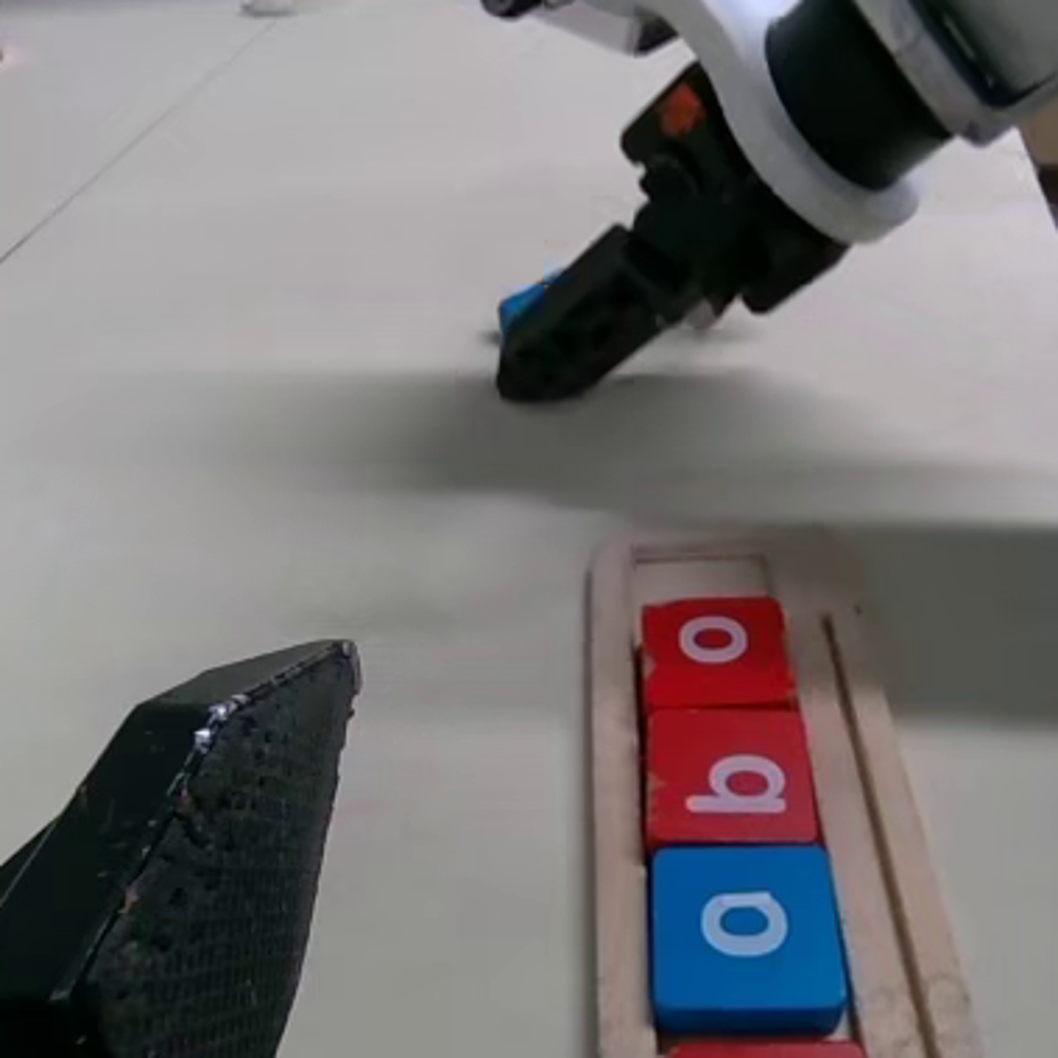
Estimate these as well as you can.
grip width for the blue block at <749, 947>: 0.031 m
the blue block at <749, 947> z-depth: 0.181 m
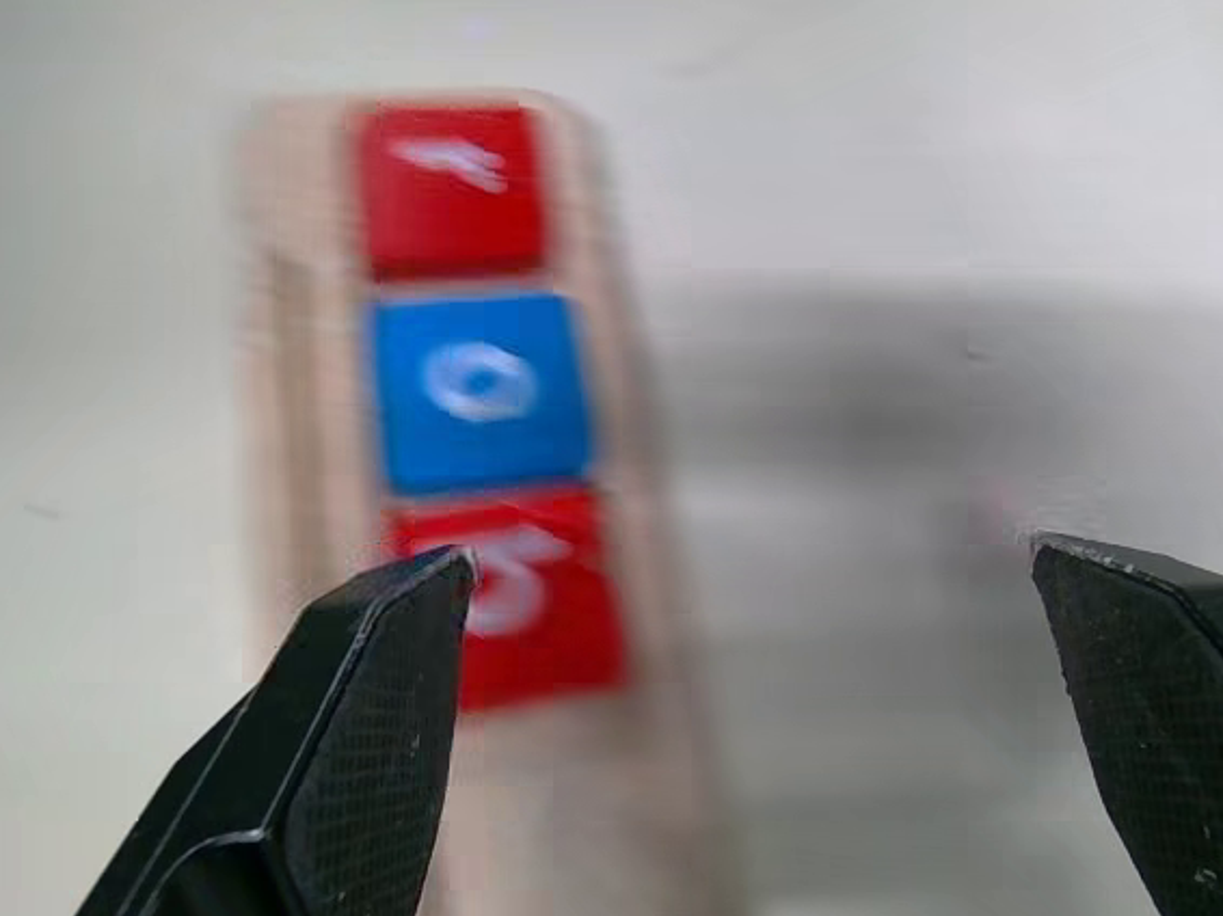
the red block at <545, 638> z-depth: 0.126 m
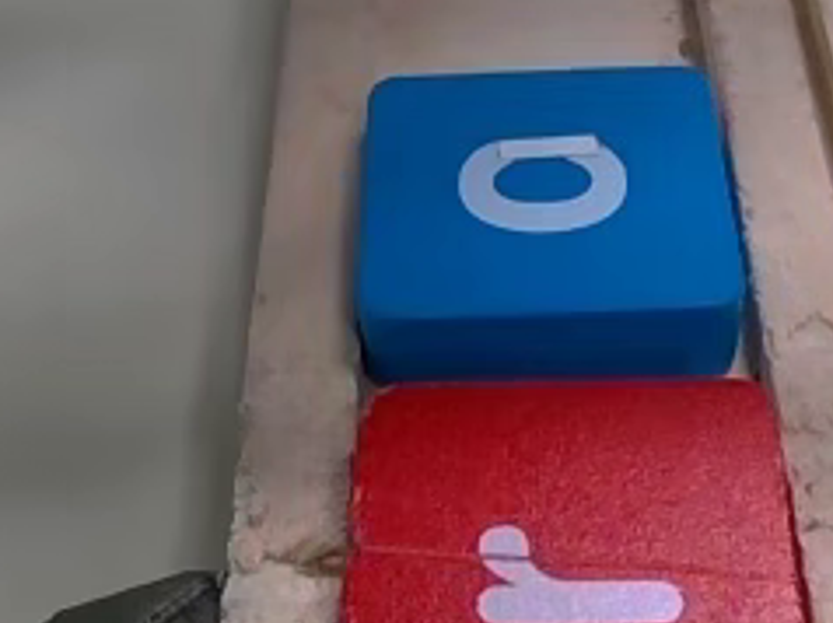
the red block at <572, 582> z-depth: 0.093 m
